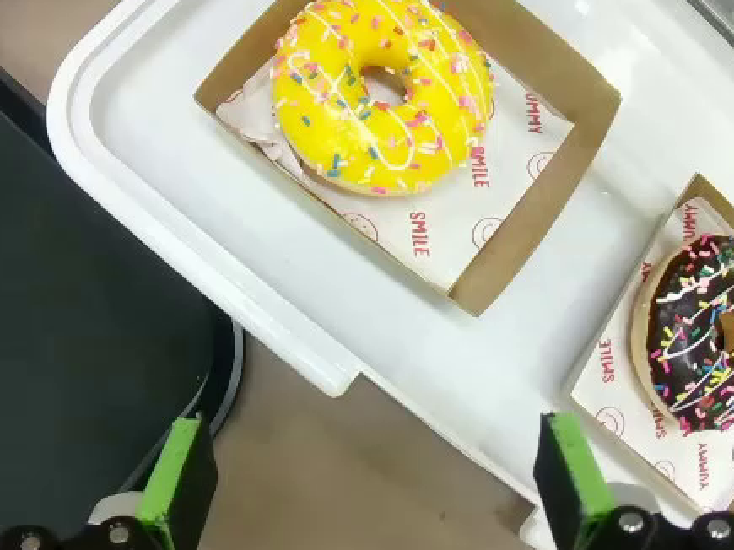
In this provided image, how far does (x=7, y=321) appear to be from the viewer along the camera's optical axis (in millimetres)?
240

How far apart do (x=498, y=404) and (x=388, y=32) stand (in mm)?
148

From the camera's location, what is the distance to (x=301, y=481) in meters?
0.233

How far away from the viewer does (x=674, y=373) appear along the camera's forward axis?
218 millimetres

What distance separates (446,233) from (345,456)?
9.7 cm

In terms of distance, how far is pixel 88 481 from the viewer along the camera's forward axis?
0.230 meters

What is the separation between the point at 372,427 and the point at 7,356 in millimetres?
161

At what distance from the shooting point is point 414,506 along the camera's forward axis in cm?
23.6

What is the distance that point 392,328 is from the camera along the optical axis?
0.232 m

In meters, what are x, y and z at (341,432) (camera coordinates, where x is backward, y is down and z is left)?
(-0.236, 0.062, 0.010)

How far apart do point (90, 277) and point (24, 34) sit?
0.122 meters

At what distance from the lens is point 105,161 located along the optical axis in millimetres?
207

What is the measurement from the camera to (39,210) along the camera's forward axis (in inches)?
9.71

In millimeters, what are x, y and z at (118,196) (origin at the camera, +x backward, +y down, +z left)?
(-206, -27, 88)
